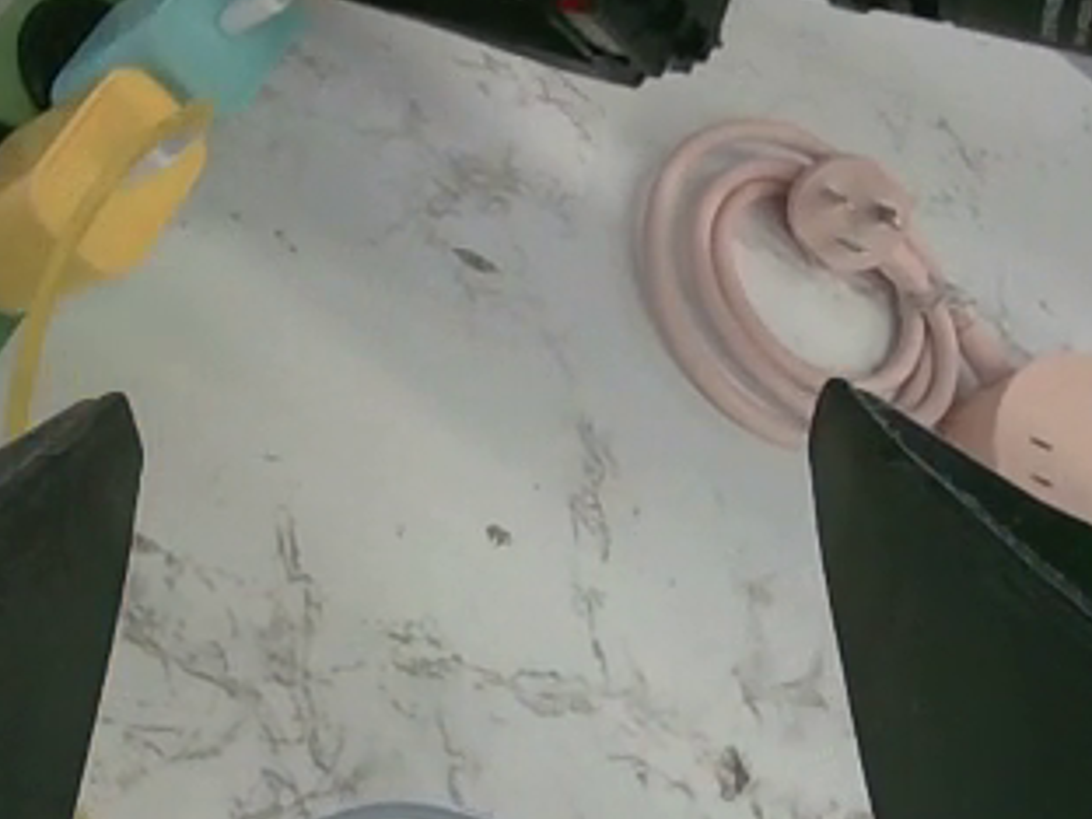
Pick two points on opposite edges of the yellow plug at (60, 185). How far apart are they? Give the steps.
Actual size ≈ 3.6 cm
Edge pixels: (8, 138), (141, 257)
Apparent size = √((141 − 8)² + (257 − 138)²) = 178 px
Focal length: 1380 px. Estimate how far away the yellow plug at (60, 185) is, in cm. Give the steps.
Distance from the camera = focal length × actual size ÷ apparent size = 1380 × 3.6 ÷ 178 = 27.9 cm
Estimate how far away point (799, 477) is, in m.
0.401
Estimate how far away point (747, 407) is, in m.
0.404
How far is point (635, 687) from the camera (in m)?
0.346
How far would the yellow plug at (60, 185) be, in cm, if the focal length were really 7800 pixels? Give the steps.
Distance from the camera = focal length × actual size ÷ apparent size = 7800 × 3.6 ÷ 178 = 157.8 cm
